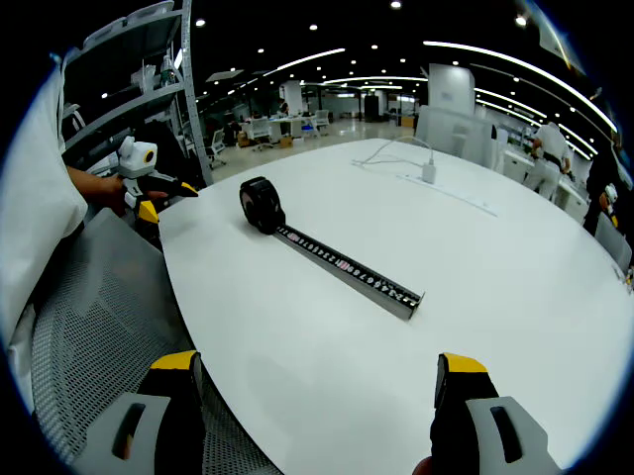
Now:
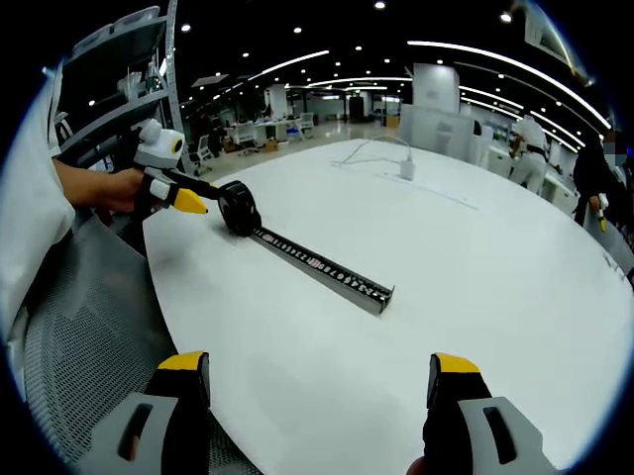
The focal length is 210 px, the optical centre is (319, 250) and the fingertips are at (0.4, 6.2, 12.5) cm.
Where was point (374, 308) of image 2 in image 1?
[404, 313]
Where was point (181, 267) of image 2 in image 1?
[200, 263]
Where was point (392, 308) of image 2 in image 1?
[421, 313]
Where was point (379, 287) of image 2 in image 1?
[409, 293]
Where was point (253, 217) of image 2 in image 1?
[277, 215]
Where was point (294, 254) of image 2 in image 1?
[322, 255]
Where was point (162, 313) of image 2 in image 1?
[179, 308]
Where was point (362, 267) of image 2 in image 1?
[390, 271]
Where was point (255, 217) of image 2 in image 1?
[279, 215]
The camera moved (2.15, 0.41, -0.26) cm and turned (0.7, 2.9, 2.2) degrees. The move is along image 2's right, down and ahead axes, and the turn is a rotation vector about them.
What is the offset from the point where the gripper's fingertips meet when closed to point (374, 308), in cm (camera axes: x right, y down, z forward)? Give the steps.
Same point in image 1: (404, 313)
Lens distortion: too large to triangulate
Depth by eye ≈ 20.5 cm
Right of the camera ≈ 5.7 cm
Down from the camera ≈ 5.9 cm
Offset = (right, down, depth) − fingertips = (5.7, 5.9, 20.5) − (0.4, 6.2, 12.5) = (5.3, -0.3, 8.0) cm
Between the fingers? no
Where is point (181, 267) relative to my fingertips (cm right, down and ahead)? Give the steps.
Same point in image 1: (200, 263)
Lens distortion: too large to triangulate
Depth by eye ≈ 27.2 cm
Right of the camera ≈ -21.2 cm
Down from the camera ≈ 2.6 cm
Offset = (right, down, depth) − fingertips = (-21.2, 2.6, 27.2) − (0.4, 6.2, 12.5) = (-21.6, -3.6, 14.7) cm
Between the fingers? no
